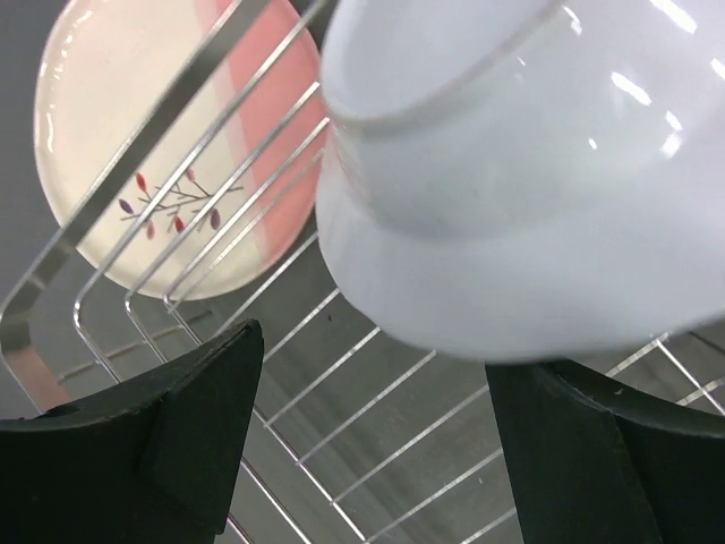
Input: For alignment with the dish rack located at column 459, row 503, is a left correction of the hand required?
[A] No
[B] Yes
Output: [A] No
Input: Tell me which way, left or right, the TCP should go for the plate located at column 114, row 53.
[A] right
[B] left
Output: [B] left
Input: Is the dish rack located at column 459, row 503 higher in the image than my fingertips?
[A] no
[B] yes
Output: [A] no
